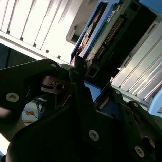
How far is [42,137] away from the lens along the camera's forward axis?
61 mm

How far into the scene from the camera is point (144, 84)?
48.2 cm

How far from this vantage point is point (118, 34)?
120 mm

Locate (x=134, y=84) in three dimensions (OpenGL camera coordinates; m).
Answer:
(0.192, -0.012, -0.482)

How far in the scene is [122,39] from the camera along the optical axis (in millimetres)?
122

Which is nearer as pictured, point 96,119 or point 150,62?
point 96,119

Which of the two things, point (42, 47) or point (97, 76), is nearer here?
point (97, 76)

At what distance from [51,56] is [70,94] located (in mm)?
342

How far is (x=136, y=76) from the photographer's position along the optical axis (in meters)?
0.464

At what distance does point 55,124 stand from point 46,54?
373 mm

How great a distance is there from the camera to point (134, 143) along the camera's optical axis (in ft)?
0.248

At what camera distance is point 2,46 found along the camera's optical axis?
1237 mm

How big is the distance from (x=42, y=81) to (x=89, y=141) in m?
0.061

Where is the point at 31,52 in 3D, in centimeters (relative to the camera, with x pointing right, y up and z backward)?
(-15.3, 8.9, -40.9)

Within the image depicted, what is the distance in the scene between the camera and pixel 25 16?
35.7cm

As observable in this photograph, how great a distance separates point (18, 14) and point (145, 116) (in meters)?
0.388

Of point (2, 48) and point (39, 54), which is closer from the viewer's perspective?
point (39, 54)
